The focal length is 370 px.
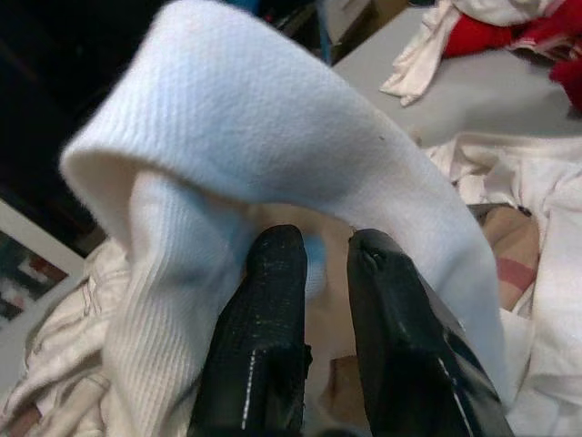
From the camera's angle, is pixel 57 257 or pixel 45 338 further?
pixel 57 257

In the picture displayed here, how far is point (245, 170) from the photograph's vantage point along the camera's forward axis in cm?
7.5

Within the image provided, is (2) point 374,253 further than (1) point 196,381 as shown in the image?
Yes

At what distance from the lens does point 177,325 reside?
6.1 cm

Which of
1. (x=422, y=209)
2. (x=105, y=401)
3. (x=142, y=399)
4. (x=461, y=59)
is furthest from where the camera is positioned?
(x=461, y=59)

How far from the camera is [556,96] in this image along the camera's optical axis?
1.240ft

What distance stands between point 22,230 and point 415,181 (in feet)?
4.509

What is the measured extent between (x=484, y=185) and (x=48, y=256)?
4.336 ft

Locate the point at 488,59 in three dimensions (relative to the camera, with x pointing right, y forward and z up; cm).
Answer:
(26.7, 49.9, 21.9)

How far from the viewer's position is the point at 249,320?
0.061 m

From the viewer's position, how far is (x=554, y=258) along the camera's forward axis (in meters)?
0.249

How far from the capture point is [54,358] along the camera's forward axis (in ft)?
1.230

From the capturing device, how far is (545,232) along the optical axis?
26.6cm

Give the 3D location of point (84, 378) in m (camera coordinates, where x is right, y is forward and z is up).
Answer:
(-0.219, 0.380, -0.165)

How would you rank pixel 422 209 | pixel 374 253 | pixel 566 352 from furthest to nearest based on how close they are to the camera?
pixel 566 352
pixel 422 209
pixel 374 253

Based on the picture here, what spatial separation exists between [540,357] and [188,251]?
0.234 meters

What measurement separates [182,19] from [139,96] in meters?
0.016

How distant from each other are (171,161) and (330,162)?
38 mm

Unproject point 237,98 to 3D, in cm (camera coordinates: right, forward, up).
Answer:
(-1.1, 7.0, 2.3)

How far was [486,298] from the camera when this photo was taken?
12.2 centimetres

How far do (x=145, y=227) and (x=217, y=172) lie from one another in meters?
0.017

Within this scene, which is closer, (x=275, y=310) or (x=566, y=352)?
(x=275, y=310)

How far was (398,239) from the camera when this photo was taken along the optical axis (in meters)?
0.103
